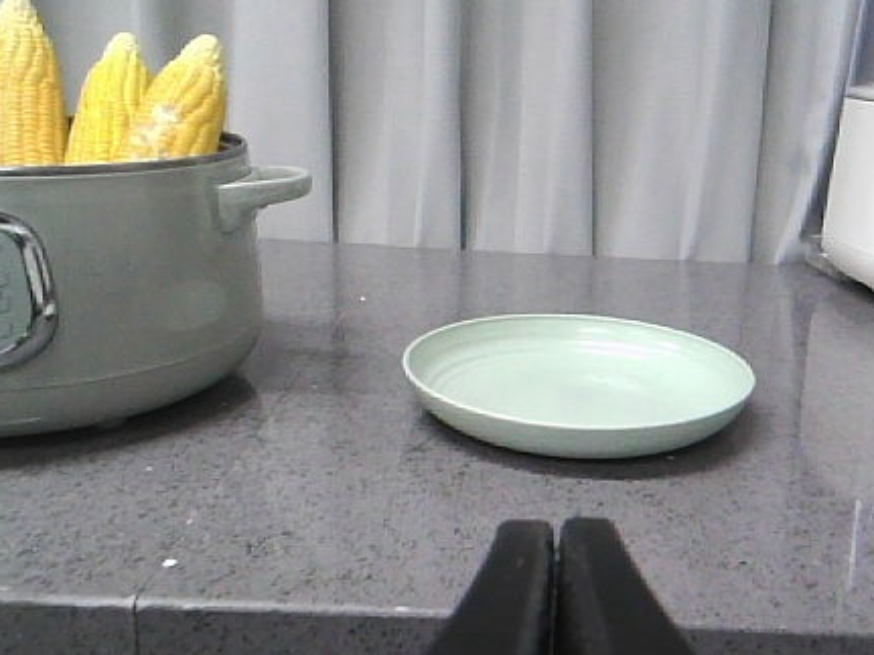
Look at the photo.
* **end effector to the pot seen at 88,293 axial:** 34 centimetres
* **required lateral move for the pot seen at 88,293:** left
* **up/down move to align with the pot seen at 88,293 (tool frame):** 7 centimetres down
